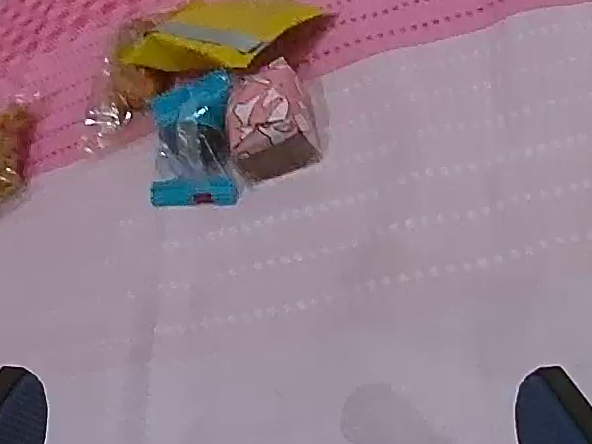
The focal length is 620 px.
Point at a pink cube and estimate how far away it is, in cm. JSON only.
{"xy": [274, 123], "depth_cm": 24.8}
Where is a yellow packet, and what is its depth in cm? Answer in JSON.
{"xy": [224, 33], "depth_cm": 29.6}
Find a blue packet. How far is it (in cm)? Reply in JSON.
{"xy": [191, 148], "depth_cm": 26.1}
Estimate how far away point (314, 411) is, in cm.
19.3
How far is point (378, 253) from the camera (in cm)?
21.8
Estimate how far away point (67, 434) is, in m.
0.23
